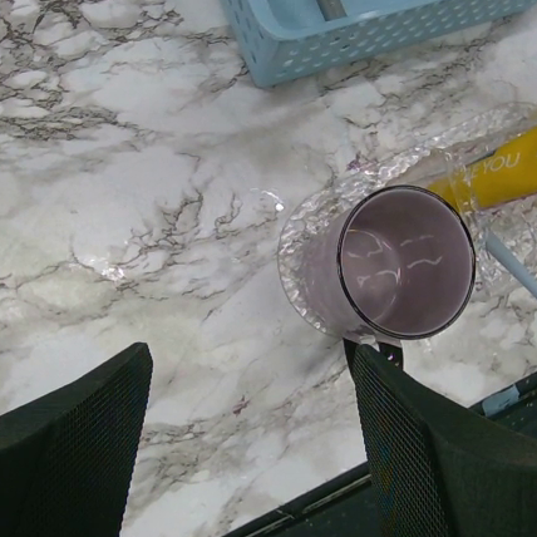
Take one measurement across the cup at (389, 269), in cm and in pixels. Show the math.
Physical span ~ 8.5 cm
Endpoints: (350, 209), (431, 335)
Apparent span = sqrt((431 - 350)**2 + (335 - 209)**2) = 150 px
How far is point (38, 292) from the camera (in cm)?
31.7
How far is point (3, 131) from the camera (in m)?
0.319
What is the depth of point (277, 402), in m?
0.349
